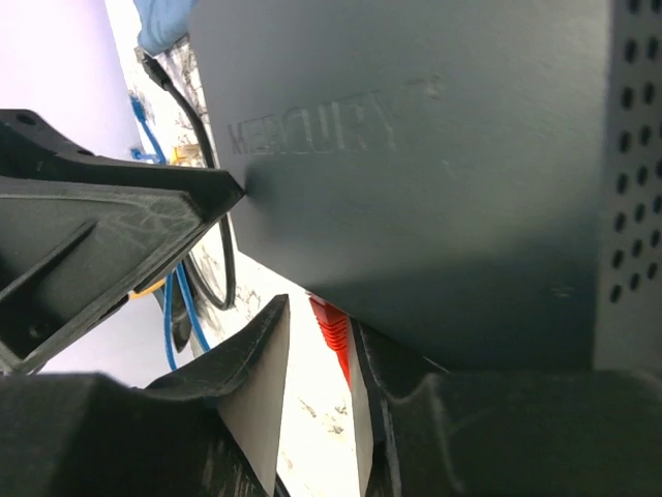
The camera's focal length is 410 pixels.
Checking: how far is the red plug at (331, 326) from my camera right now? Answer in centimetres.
14.7 centimetres
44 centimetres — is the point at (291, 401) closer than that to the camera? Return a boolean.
true
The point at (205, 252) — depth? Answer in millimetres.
387 millimetres
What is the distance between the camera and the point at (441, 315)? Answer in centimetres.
7.8 centimetres
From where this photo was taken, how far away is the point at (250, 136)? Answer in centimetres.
13.6 centimetres
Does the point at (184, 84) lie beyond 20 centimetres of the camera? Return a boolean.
true
